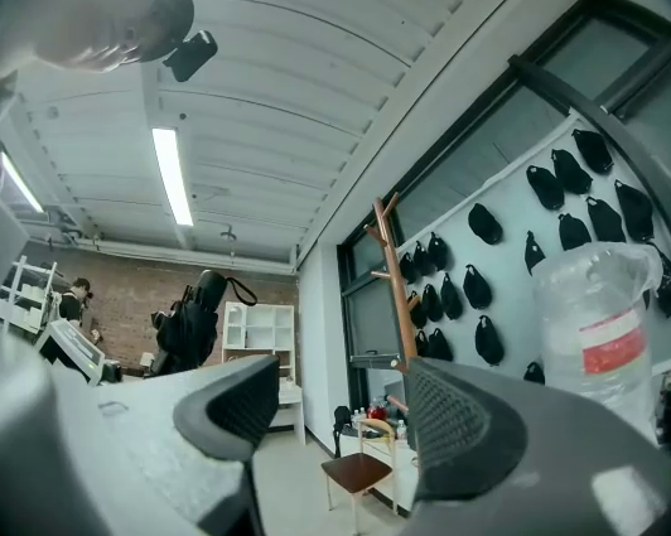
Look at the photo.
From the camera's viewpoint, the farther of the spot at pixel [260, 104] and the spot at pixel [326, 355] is the spot at pixel [326, 355].
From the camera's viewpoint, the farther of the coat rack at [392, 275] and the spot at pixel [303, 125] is the spot at pixel [303, 125].
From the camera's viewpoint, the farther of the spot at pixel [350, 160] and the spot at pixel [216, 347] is the spot at pixel [216, 347].
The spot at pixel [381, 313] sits 1.75 m from the camera.
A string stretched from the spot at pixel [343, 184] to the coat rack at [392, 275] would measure 1.60 m.
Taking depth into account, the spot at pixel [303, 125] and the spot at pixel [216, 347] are 3.00 m apart.
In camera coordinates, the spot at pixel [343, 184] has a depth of 1.87 m.
